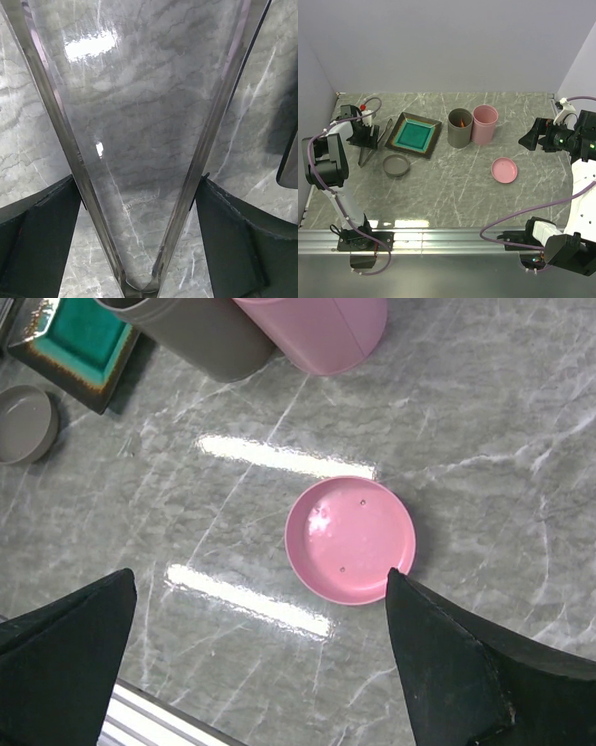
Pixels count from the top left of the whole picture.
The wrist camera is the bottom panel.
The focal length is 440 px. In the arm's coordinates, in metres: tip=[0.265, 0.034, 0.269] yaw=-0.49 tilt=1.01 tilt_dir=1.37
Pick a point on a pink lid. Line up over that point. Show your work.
Pink lid: at (348, 540)
Spot straight below the gripper: (395, 565)
Offset right in the image ~ -0.038 m
Offset up in the image ~ 0.023 m
Image right, in the arm's axes = (cos(yaw), sin(yaw)) = (cos(-0.49), sin(-0.49)) = (0.882, -0.471)
Image up, in the arm's axes = (-sin(yaw), cos(yaw)) = (0.471, 0.882)
Move = offset right * image right + offset up * image up = -0.038 * (0.882, -0.471) + 0.023 * (0.471, 0.882) = (-0.023, 0.038) m
Goal = tip + move = (0.265, 0.034) + (-0.023, 0.038) = (0.242, 0.072) m
Distance to move = sqrt((-0.023)**2 + 0.038**2) = 0.044 m
Lined up before the move (within 0.02 m)? 0.044 >= 0.02, so no
